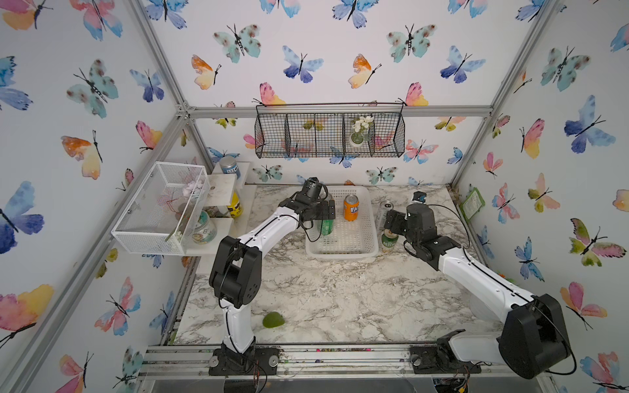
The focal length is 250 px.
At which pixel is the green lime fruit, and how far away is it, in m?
(275, 318), 0.821 m
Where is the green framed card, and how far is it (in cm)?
(474, 201), 110.3 cm
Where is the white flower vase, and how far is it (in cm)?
(362, 126), 90.8 cm
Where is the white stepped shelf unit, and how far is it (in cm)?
(240, 185), 102.1 cm
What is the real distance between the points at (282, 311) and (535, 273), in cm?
83.4
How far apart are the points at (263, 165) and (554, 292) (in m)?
1.15
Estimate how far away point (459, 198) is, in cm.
123.4
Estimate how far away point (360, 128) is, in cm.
90.4
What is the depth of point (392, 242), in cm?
92.2
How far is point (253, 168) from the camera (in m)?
1.20
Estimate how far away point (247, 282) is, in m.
0.50
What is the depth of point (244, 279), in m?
0.50
